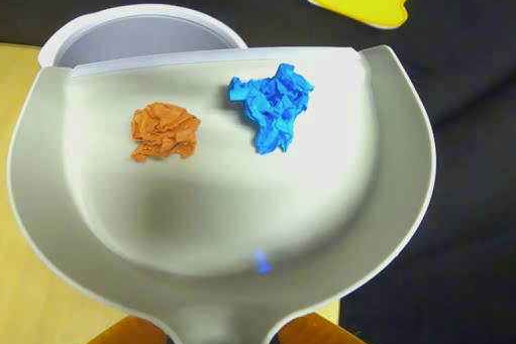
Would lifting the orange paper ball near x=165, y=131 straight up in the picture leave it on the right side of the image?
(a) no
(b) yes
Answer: (a)
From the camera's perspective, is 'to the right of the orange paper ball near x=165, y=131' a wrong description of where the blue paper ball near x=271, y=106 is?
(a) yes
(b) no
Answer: (b)
